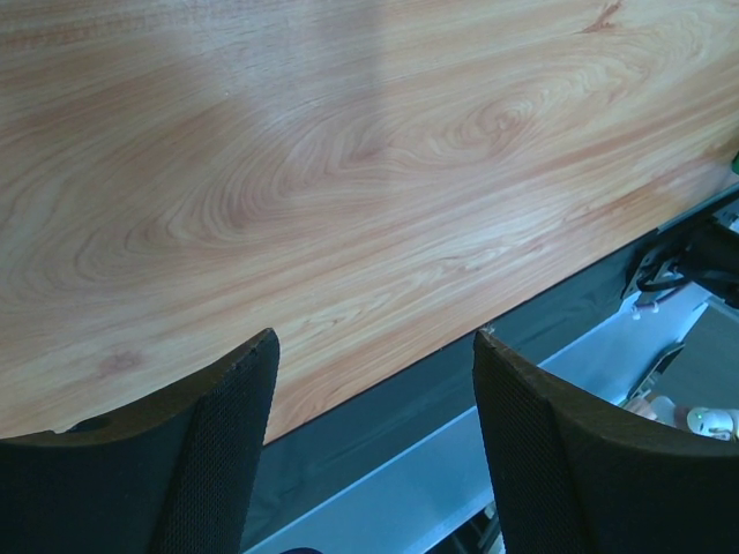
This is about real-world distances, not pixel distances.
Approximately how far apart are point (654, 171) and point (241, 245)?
325 millimetres

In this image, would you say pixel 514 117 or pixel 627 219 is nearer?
pixel 514 117

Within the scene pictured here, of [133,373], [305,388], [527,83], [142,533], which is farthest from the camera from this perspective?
[305,388]

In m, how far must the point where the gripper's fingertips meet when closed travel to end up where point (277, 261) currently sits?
0.064

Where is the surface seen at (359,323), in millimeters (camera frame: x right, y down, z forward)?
(-10, 24, 250)

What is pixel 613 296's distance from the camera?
0.462 metres

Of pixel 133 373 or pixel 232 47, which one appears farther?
pixel 133 373

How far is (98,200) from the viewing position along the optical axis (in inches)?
5.33

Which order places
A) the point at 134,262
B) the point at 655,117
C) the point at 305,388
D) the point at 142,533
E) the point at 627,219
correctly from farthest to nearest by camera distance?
the point at 627,219
the point at 655,117
the point at 305,388
the point at 134,262
the point at 142,533

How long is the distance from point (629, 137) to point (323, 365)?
24.5cm

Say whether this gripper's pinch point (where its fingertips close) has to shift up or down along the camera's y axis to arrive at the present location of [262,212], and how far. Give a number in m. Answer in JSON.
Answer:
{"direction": "up", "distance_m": 0.046}

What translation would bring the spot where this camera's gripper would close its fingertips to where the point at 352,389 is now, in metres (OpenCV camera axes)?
(-0.015, 0.050, 0.142)

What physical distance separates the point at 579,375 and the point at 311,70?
1.855ft

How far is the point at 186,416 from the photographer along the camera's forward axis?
79 millimetres

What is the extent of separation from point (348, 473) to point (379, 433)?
0.046m

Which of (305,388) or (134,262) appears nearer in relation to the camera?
(134,262)

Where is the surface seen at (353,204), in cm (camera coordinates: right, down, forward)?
(-1.0, -3.2, 19.4)

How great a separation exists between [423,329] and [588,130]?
15.5 centimetres

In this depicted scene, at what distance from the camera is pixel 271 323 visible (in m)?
0.211

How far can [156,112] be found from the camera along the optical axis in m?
0.130

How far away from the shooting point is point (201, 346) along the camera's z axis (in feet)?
0.641

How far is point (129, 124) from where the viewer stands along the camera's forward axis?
0.128 m

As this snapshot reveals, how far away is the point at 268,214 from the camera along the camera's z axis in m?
0.173

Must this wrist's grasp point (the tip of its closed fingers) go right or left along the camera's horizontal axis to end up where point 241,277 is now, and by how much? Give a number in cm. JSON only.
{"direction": "left", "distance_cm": 5.4}

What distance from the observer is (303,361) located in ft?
0.795

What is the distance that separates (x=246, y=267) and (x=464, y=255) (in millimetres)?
136

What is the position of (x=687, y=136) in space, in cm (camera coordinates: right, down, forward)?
(23.8, -11.0, 34.1)
